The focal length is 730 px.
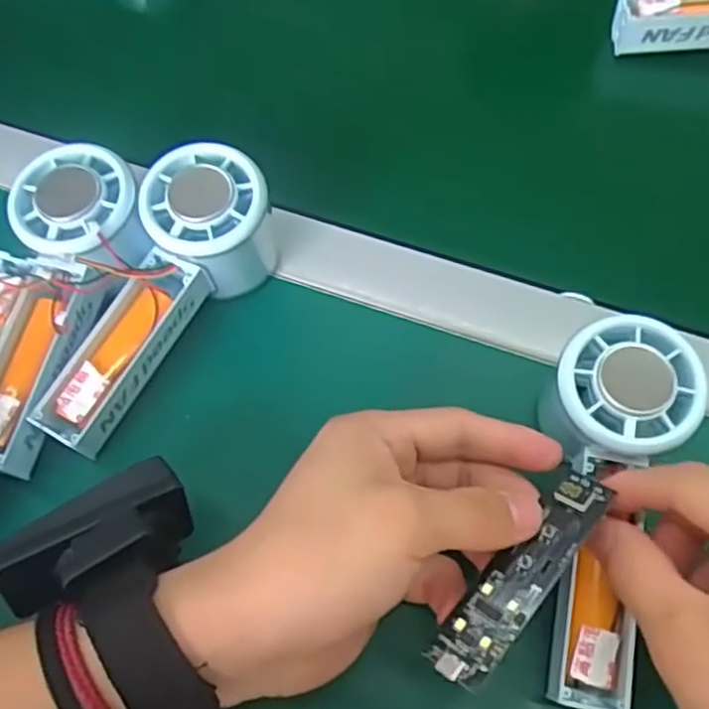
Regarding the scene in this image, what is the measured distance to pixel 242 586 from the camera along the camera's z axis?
0.235 m

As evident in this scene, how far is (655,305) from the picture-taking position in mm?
1215

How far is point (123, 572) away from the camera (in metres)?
0.247

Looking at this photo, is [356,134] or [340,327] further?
[356,134]

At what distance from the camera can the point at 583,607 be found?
0.931 ft

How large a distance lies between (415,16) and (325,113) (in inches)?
7.98

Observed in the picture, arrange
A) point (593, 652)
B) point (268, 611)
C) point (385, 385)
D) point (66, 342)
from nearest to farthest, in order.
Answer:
point (268, 611), point (593, 652), point (66, 342), point (385, 385)

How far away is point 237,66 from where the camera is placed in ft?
2.693

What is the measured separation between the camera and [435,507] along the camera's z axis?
0.806 feet

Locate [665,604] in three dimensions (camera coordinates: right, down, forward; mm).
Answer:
(99, 80, 233)

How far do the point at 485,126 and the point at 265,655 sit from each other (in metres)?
0.877

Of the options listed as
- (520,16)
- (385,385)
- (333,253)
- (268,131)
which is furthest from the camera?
(520,16)

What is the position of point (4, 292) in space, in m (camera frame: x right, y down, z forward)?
(-0.163, -0.029, 0.339)

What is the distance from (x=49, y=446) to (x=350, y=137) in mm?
658

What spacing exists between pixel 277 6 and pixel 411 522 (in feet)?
2.552

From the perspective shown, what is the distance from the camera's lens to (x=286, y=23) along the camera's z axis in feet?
2.821

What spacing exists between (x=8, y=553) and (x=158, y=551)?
0.050 metres

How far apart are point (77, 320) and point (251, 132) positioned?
20.96 inches

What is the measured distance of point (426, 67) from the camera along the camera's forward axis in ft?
3.149

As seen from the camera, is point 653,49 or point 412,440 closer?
point 412,440

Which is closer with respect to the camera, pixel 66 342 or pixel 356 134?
pixel 66 342

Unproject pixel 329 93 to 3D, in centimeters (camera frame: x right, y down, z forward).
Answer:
(-3.1, -31.9, 89.3)

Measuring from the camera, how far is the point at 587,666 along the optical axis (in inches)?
10.73
